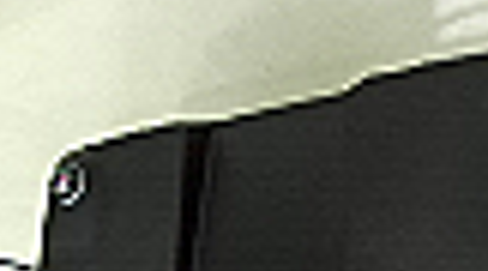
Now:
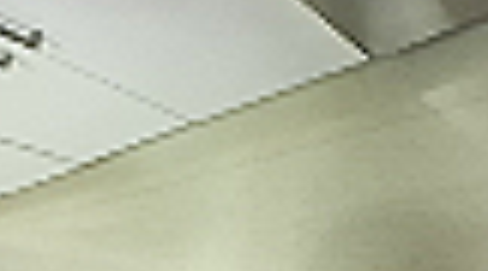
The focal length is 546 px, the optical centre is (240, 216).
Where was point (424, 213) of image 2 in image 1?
[325, 1]
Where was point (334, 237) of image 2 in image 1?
[224, 43]
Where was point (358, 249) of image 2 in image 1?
[251, 52]
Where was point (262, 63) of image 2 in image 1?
out of view
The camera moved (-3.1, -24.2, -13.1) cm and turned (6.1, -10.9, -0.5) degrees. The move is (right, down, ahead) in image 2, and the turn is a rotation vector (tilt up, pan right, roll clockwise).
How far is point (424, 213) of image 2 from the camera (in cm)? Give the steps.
In image 1: (325, 1)
Lens distortion: small
With the camera's turn undone = (325, 1) rotated by (-6.1, 10.9, 0.5) degrees = (433, 58)
Disparity in y = 58 - 213 = -155 px
Pixels from centre = 58 - 216 = -158 px
Depth = (focal length · move down - pixels from centre · move ahead) / disparity = (546 · (-24.2) - (-158) · (-13.1)) / (-155) = (-13213.2 - 2069.8) / (-155) = -15283 / (-155) = 98.6 cm
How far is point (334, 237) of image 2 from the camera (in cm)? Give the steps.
In image 1: (224, 43)
Lens distortion: small
With the camera's turn undone = (224, 43) rotated by (-6.1, 10.9, 0.5) degrees = (329, 104)
Disparity in y = 104 - 237 = -133 px
Pixels from centre = 104 - 216 = -112 px
Depth = (focal length · move down - pixels from centre · move ahead) / disparity = (546 · (-24.2) - (-112) · (-13.1)) / (-133) = (-13213.2 - 1467.2) / (-133) = -14680.4 / (-133) = 110.4 cm
